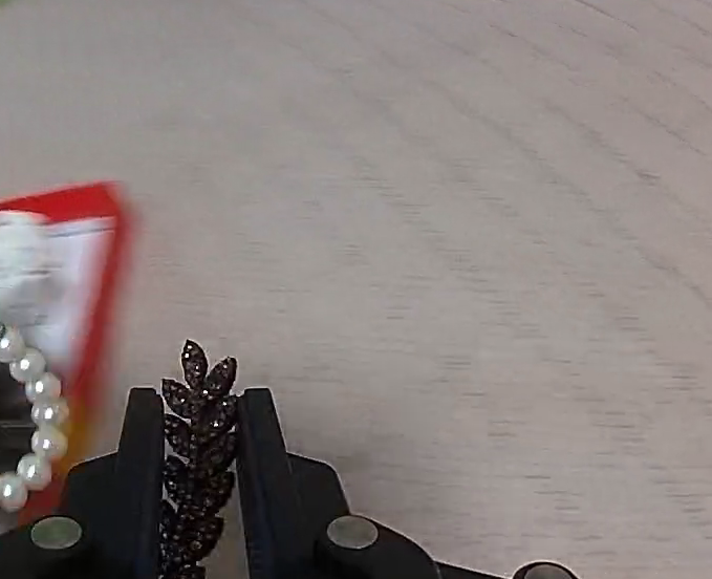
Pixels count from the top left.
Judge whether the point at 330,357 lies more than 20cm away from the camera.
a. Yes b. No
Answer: a
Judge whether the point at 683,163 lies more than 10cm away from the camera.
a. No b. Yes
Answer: b
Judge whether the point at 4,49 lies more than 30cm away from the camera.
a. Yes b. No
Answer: a
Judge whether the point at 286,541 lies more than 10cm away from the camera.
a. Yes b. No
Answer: b
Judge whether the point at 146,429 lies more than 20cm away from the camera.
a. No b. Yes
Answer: a
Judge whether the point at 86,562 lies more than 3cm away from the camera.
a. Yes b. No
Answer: a
